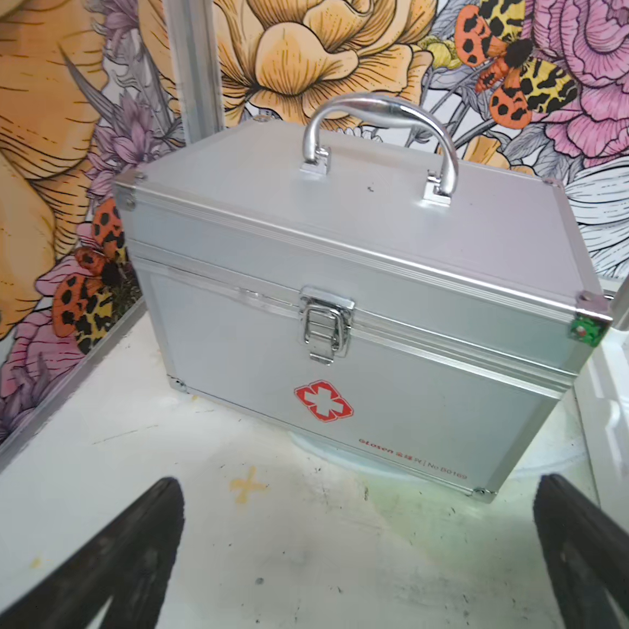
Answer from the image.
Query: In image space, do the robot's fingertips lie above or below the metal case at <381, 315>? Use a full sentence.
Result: The robot's fingertips appear below the metal case at <381, 315> in the photo.
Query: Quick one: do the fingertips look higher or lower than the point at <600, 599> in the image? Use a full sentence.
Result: In the image, the fingertips appear higher than the point at <600, 599>.
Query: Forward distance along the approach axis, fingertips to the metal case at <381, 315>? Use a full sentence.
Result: Projected onto the approach axis, the distance from the fingertips to the metal case at <381, 315> comes to 9.1cm.
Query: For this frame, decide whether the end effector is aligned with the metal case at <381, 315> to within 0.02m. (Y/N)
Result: Y.
